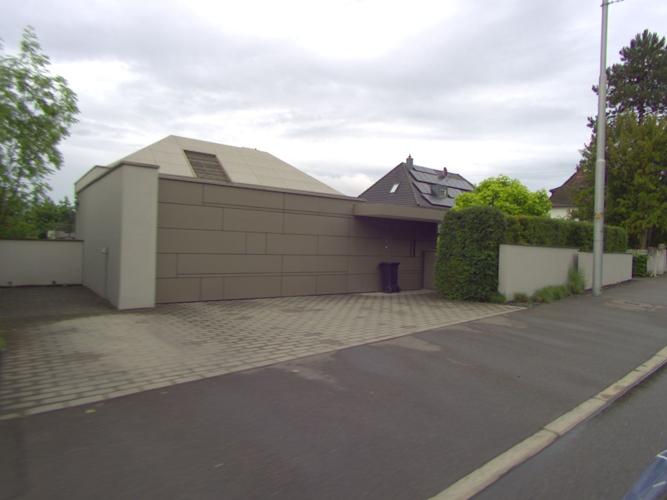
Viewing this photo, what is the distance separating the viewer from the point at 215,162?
27711 millimetres

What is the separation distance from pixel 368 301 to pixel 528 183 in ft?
35.7

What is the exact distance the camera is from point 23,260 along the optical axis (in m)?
11.9

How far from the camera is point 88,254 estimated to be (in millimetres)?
11974

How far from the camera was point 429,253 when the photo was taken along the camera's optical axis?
46.4ft

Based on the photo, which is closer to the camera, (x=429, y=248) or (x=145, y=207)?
(x=145, y=207)

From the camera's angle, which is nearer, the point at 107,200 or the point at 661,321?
the point at 661,321

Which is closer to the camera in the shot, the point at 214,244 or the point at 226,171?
the point at 214,244

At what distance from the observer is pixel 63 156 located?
14.3 meters

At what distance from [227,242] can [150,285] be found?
2.06 meters

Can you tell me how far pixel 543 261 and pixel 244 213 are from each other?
8264mm

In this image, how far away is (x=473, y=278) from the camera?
1066 centimetres

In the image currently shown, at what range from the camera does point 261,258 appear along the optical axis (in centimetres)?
1067

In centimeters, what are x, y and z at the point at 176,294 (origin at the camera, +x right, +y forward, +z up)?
(-348, 939, -94)

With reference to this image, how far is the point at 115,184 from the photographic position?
8.89 metres

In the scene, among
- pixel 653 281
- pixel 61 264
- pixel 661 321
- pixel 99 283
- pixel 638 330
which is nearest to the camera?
pixel 638 330

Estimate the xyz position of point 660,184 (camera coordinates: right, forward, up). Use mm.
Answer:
(20324, 26619, 3931)

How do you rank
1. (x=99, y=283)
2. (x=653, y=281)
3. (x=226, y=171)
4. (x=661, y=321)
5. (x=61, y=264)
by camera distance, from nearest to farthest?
(x=661, y=321) < (x=99, y=283) < (x=61, y=264) < (x=653, y=281) < (x=226, y=171)

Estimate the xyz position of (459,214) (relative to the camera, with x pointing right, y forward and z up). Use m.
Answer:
(3.30, 11.22, 0.89)

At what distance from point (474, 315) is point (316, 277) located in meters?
4.86

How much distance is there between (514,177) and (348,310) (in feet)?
45.2

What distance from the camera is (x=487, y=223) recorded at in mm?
10461

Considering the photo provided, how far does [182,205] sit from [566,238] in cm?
1227
